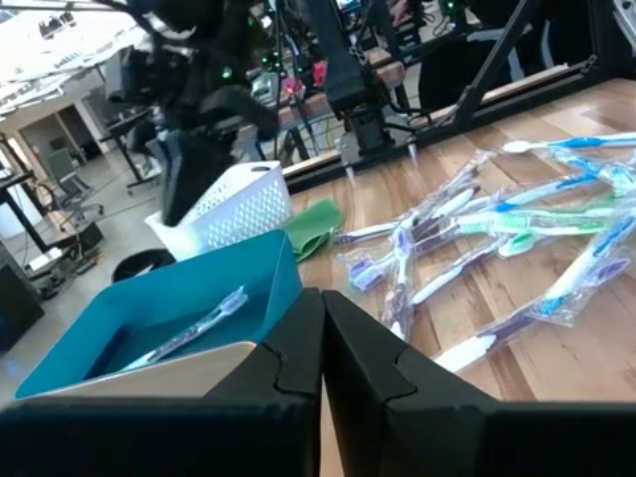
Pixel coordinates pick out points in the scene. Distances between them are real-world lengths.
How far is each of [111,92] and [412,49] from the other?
6.953 ft

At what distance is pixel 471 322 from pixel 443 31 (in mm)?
2186

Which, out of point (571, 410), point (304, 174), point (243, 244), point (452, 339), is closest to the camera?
point (571, 410)

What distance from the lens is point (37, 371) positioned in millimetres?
393

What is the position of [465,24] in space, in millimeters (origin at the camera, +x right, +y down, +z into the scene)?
(697, -1017, 2093)

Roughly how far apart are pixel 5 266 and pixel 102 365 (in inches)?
144.48

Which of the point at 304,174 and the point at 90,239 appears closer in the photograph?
the point at 304,174

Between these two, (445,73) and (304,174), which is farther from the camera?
(445,73)

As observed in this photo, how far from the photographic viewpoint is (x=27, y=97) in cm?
452.7

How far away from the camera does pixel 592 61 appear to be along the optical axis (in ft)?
2.279

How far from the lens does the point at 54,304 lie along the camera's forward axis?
357.2 cm

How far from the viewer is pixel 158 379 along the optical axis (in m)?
0.327

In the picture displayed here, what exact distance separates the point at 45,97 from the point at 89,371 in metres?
5.309

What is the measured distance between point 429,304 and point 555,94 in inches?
20.13

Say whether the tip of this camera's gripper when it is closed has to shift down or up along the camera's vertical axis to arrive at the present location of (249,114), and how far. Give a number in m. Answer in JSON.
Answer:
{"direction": "up", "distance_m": 0.110}

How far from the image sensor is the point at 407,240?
1.515 feet

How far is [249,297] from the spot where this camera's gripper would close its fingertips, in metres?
0.405

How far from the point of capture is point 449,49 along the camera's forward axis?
214.1cm

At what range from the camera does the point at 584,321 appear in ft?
1.003

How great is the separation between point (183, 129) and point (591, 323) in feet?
1.095

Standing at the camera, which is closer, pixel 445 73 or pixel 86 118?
pixel 445 73

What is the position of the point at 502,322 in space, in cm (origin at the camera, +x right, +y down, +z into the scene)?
(13.5, 6.2, 32.4)

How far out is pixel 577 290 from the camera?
12.54 inches

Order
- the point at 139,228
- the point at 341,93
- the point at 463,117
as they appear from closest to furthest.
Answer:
1. the point at 341,93
2. the point at 463,117
3. the point at 139,228

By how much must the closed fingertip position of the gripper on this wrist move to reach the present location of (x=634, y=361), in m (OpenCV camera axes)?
(0.187, 0.053, 0.158)

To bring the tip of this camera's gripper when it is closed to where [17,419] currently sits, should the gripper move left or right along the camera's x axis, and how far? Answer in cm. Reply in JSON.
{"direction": "left", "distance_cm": 2.5}

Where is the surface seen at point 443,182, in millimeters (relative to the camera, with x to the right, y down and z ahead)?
(167, -76, 592)
